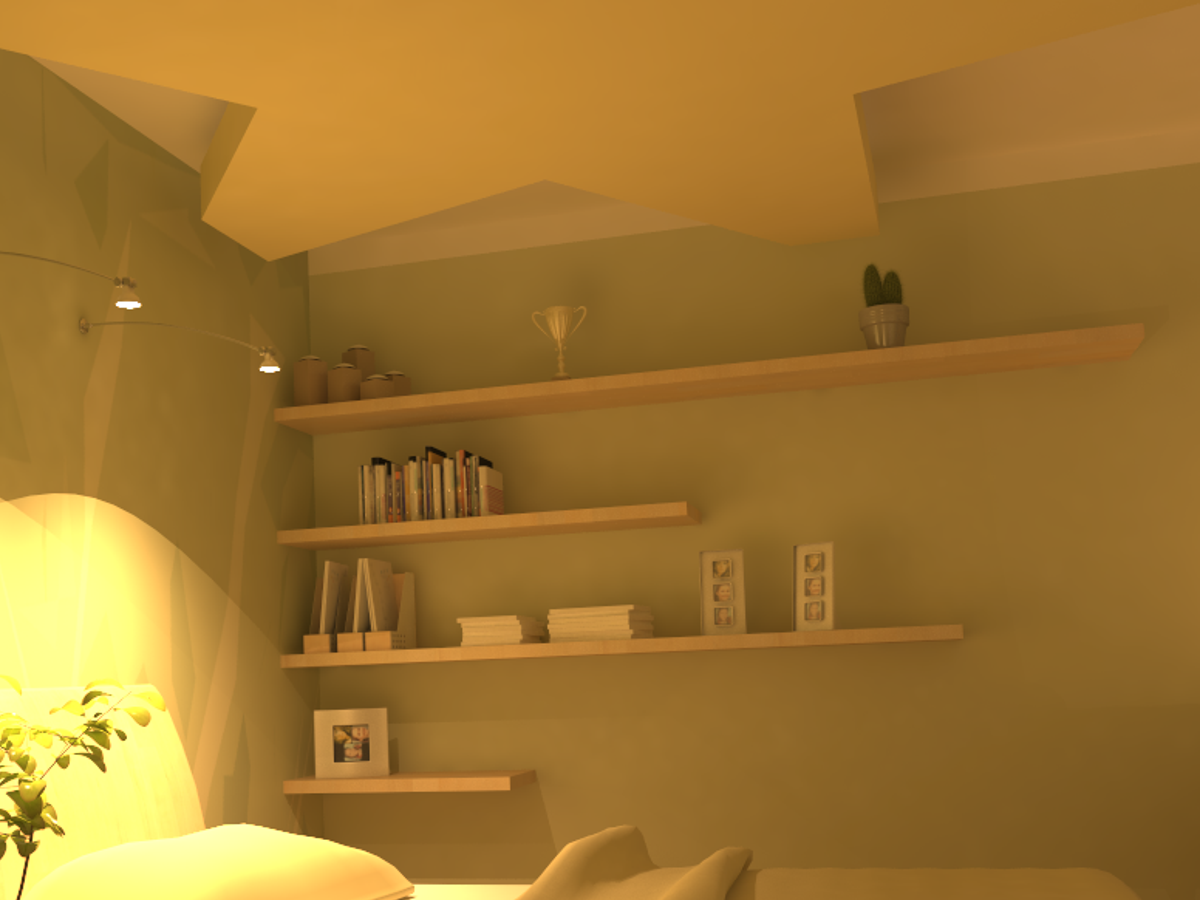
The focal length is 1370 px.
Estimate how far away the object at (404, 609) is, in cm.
445.6
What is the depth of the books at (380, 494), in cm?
450.1
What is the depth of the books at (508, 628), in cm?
435.1
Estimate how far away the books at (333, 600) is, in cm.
451.2
